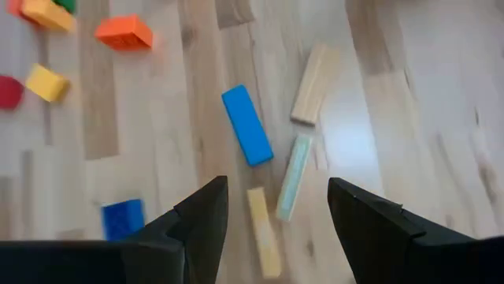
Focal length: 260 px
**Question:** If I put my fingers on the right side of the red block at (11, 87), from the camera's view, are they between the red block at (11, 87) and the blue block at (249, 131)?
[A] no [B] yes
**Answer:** B

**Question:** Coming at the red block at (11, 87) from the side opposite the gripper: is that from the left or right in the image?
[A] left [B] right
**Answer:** A

